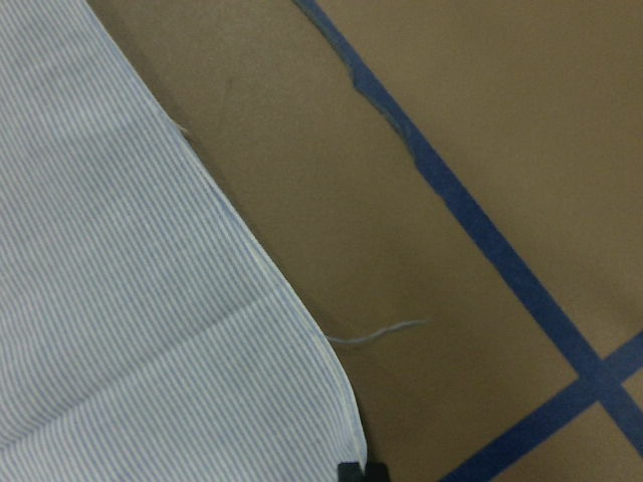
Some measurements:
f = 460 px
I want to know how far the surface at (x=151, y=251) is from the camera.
About 18 cm.
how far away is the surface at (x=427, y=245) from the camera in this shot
About 18 cm.
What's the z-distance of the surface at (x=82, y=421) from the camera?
About 17 cm.
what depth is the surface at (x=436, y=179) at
About 18 cm.
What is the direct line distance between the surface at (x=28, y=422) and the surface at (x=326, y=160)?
About 15 cm.
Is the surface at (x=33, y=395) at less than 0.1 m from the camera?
No.
